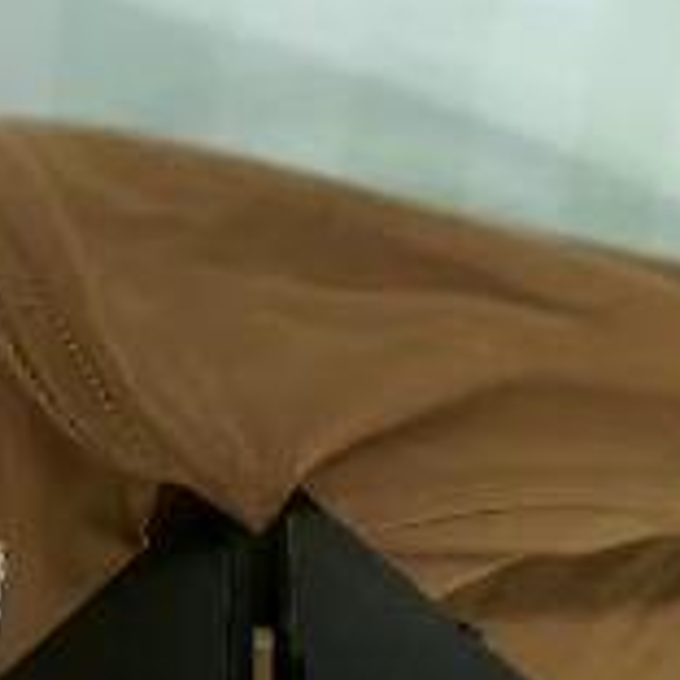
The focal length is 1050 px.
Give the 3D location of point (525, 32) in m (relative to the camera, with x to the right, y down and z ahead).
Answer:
(0.052, -0.087, 0.301)

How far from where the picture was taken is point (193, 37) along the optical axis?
0.249m

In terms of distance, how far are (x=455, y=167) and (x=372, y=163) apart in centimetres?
2.8

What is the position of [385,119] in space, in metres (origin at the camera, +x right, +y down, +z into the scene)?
(0.012, -0.058, 0.280)

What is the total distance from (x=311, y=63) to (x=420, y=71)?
0.034 metres

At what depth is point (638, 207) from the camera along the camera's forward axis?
0.336 m

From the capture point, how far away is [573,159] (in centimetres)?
31.8

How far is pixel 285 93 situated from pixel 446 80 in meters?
0.051

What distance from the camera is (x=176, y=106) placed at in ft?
0.816

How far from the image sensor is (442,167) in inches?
11.52

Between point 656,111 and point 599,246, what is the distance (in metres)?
0.046

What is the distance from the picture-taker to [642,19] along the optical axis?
32.5 centimetres

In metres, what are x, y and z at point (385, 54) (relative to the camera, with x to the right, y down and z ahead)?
(0.012, -0.075, 0.278)

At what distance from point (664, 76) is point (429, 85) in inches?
3.56

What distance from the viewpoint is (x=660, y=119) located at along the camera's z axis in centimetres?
33.5

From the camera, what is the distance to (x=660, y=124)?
335 mm

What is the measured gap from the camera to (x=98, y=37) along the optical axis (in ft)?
0.776

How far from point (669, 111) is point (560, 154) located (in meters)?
0.047
